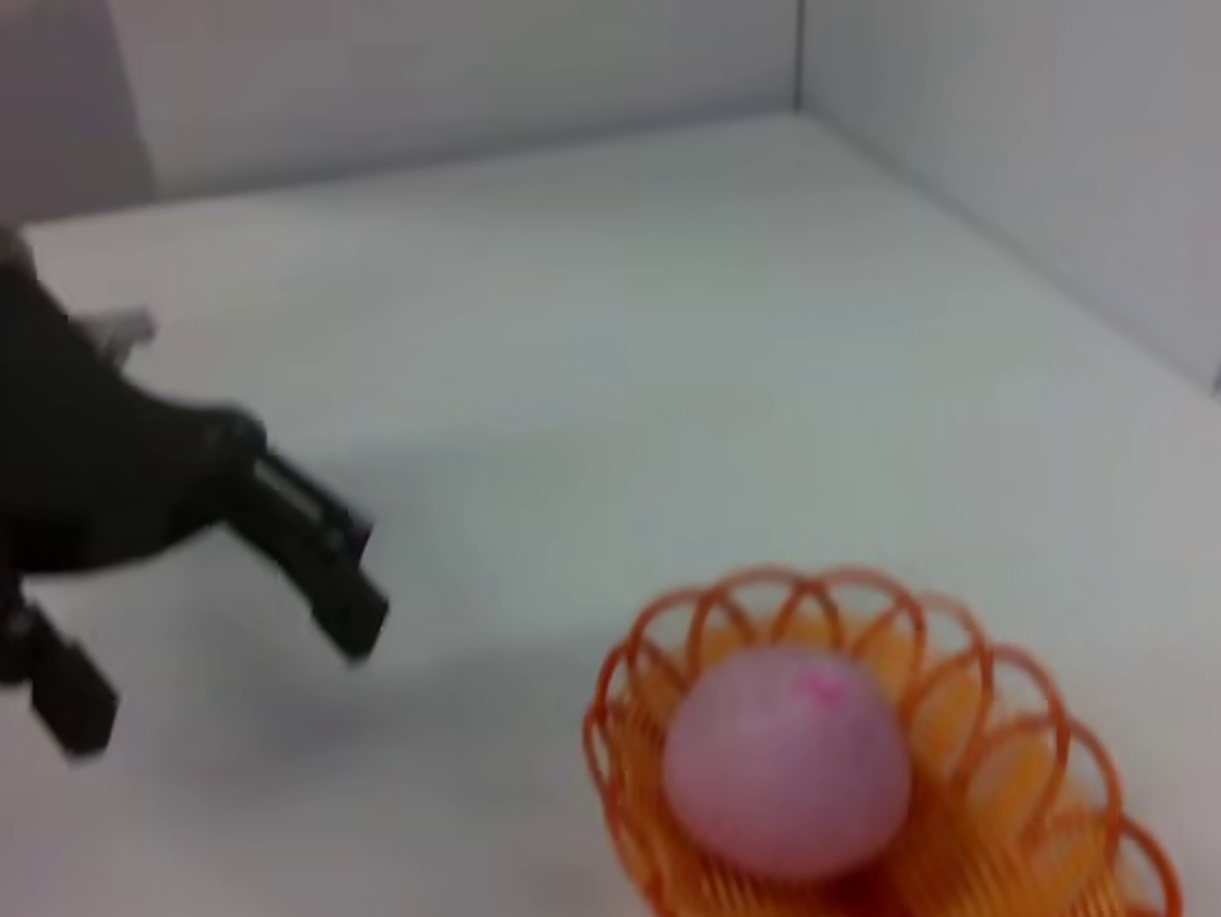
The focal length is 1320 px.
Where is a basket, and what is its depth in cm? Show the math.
Pixel: (1018, 913)
Endpoints: (605, 809), (1123, 809)
Size in pixels = 1123 - 605 = 518 px
Physical size ≈ 13.4 cm
Distance = focal length · physical size / size in pixels = 1320 · 13.4 / 518 = 34.1 cm
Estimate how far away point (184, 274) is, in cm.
68.2
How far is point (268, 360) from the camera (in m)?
0.609
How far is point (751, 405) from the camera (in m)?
0.566
